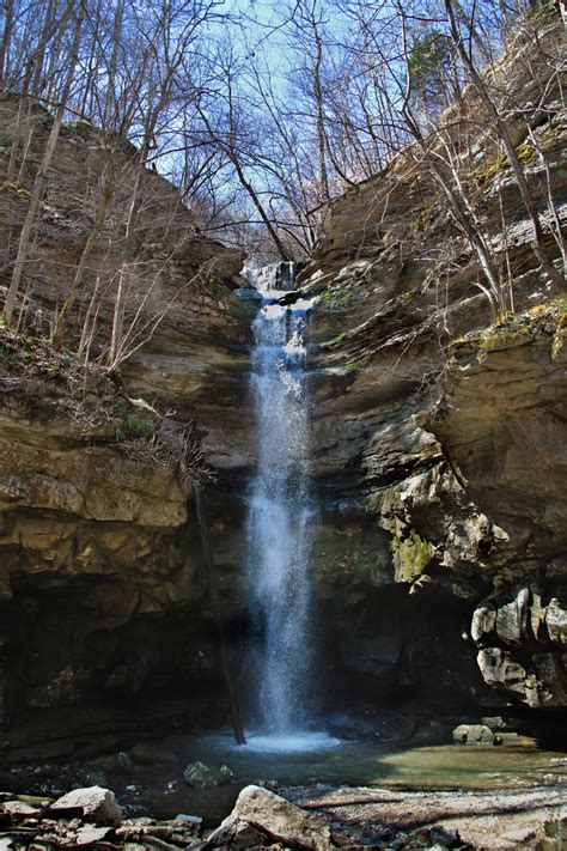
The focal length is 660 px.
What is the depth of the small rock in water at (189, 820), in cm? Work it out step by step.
Opposite edges: (176, 817), (202, 822)
Real size ≈ 31.3 cm
Apparent size = √((202 − 176)² + (822 − 817)²) = 26 px
Distance = focal length × real size ÷ apparent size = 660 × 31.3 ÷ 26 = 794.5 cm
